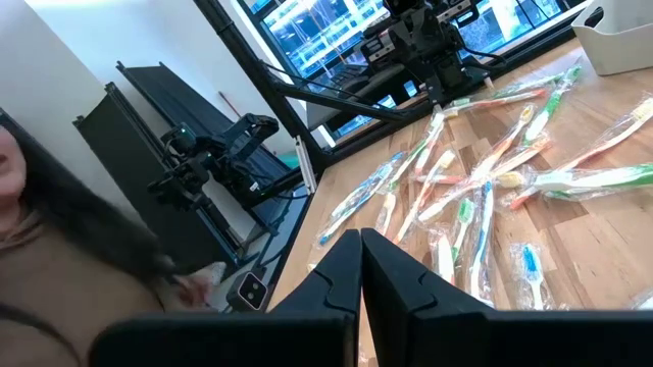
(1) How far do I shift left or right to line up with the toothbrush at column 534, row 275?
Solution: Right by 15.8 cm
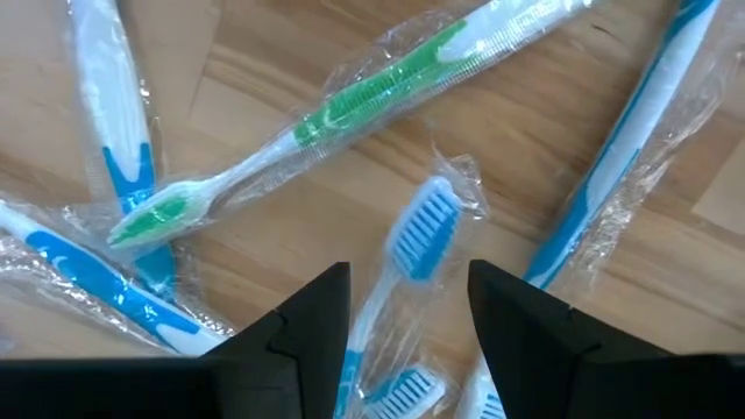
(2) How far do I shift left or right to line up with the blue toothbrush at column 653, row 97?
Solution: Right by 7.2 cm
